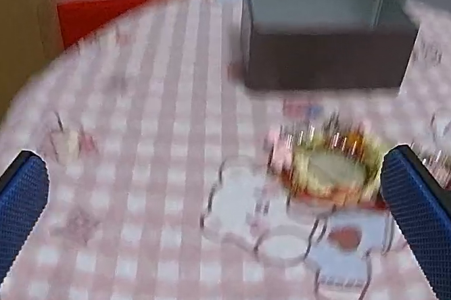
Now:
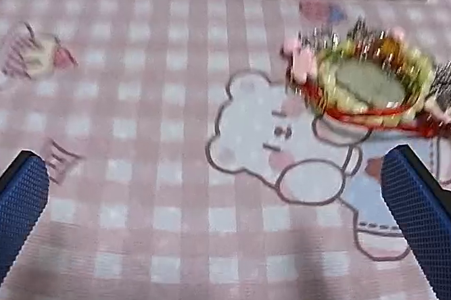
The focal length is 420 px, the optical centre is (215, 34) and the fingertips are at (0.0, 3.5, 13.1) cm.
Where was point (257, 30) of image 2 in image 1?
[246, 126]
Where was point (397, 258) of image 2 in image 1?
out of view
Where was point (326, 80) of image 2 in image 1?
[299, 168]
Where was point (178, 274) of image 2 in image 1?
out of view
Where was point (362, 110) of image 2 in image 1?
[327, 191]
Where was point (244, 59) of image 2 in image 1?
[234, 149]
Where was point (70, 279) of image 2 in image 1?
out of view
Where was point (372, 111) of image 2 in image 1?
[336, 192]
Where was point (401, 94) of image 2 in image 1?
[361, 178]
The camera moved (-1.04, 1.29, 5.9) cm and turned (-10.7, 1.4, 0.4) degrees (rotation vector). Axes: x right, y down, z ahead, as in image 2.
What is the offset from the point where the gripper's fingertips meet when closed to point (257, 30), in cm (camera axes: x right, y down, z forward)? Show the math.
Same point in image 1: (246, 126)
Lens distortion: small
Without the rotation = (246, 126) rotated by (10.7, -1.4, -0.4) degrees = (235, 46)
Shift in x = 235 - 257 = -22 px
Pixels from centre = 235 - 215 = 20 px
Depth = (focal length · move right - pixels from centre · move ahead) / shift = (420 · (-1.04) - 20 · 5.9) / (-22) = (-436.8 - 118) / (-22) = -554.8 / (-22) = 25.2 cm
Right of the camera = (x - centre x) · depth / focal length = (257 - 215) · 25.2 / 420 = 2.5 cm
Down from the camera = (y - centre y) · depth / focal length = (30 - 34) · 25.2 / 420 = -0.2 cm
Offset = (right, down, depth) - fingertips = (2.5, -0.2, 25.2) - (0.0, 3.5, 13.1) = (2.5, -3.7, 12.1) cm
Between the fingers? no
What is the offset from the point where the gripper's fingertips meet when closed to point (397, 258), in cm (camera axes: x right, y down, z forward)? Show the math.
Same point in image 1: out of view, so can't triangulate
Depth ≈ 15.3 cm
Right of the camera ≈ 8.0 cm
Down from the camera ≈ 9.9 cm
Offset = (right, down, depth) - fingertips = (8.0, 9.9, 15.3) - (0.0, 3.5, 13.1) = (8.0, 6.4, 2.2) cm
Between the fingers? no
